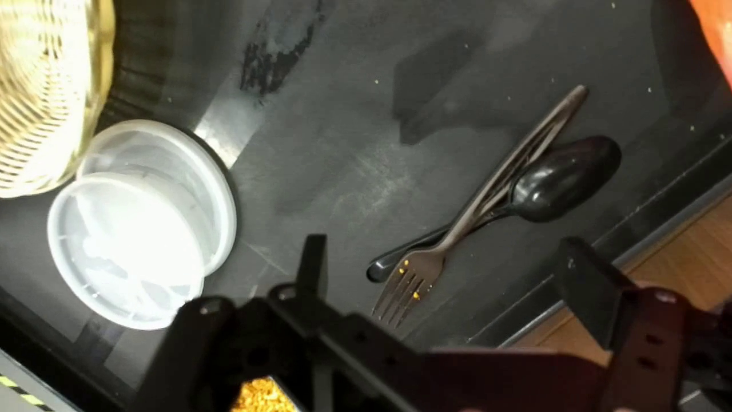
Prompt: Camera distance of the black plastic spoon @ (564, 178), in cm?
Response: 22 cm

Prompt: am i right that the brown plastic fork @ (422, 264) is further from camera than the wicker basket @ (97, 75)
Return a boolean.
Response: True

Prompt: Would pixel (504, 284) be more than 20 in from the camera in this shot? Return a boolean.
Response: False

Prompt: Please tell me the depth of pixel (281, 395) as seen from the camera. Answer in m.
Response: 0.31 m

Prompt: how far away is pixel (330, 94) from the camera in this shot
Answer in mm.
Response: 238 mm

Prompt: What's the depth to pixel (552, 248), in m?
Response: 0.24 m

